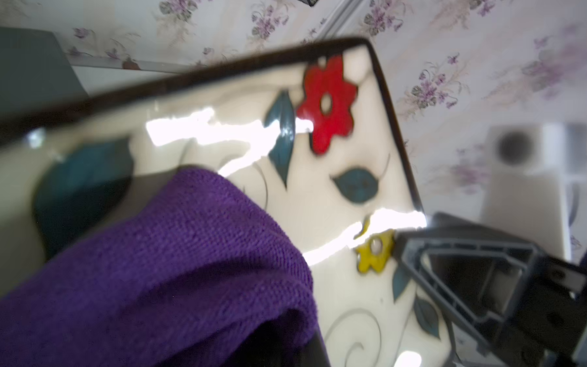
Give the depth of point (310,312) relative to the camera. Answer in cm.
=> 6.7 cm.
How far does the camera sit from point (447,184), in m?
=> Maybe 0.609 m.
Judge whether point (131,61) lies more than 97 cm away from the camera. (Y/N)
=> N
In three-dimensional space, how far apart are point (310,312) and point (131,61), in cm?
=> About 57.1 cm, straight-line.
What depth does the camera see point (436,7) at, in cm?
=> It's about 52.7 cm away.
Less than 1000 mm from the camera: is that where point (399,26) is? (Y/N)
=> Y
